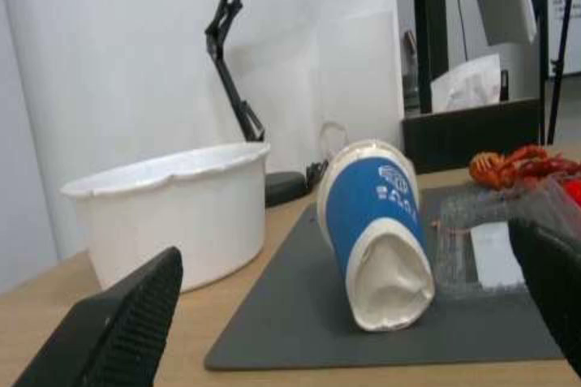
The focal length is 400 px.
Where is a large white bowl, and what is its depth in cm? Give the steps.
Position in the image: (195, 200)
Edge pixels: (88, 244), (264, 201)
Apparent size = √((264 - 88)² + (244 - 201)²) = 181 px
True size ≈ 18.2 cm
Depth = focal length × true size / apparent size = 400 × 18.2 / 181 = 40.2 cm
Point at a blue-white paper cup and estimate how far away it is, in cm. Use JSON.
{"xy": [367, 190], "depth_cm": 29.5}
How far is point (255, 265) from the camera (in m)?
0.441
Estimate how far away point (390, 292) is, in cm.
26.6
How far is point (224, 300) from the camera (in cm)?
37.2
